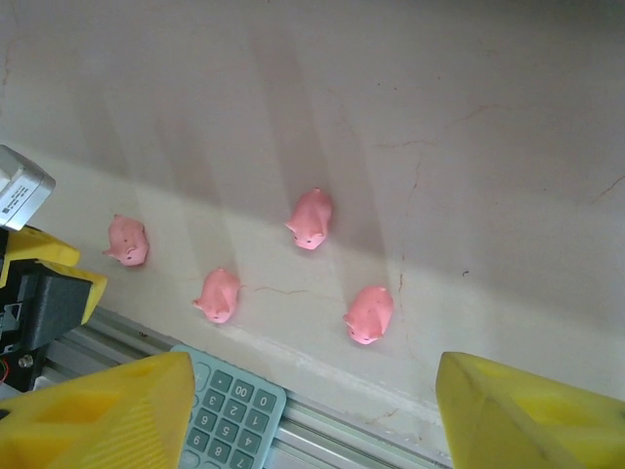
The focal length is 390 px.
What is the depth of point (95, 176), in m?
0.387
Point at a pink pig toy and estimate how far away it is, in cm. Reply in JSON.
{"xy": [367, 319], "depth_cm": 28.4}
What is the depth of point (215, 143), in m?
0.350
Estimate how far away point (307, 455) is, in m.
0.322
